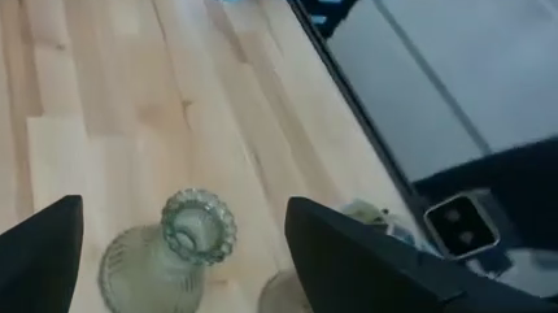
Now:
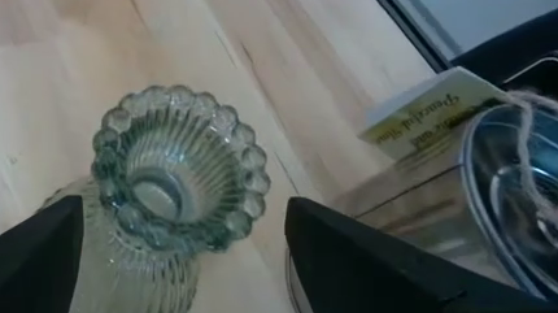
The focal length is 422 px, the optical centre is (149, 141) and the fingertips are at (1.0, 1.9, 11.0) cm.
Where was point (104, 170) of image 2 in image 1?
[166, 223]
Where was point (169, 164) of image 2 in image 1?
[193, 225]
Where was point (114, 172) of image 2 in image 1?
[169, 227]
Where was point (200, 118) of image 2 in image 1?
[210, 206]
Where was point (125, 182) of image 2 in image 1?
[174, 230]
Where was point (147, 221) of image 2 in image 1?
[180, 247]
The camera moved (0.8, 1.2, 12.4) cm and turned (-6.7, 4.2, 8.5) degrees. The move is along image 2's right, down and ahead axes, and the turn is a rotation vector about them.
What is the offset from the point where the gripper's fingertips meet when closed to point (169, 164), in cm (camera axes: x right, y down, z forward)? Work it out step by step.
Same point in image 1: (193, 225)
Lens distortion: small, but the parallax is too slight for a reliable depth
Estimated depth: about 10.6 cm
Right of the camera = (x - centre x) * depth / focal length = (169 - 149) * 10.6 / 422 = 0.5 cm
Down from the camera = (y - centre y) * depth / focal length = (164 - 141) * 10.6 / 422 = 0.6 cm
From the fingertips = (right, down, depth) - fingertips = (0.5, 0.6, 10.6) - (1.0, 1.9, 11.0) = (-0.5, -1.3, -0.4) cm
Between the fingers? maybe
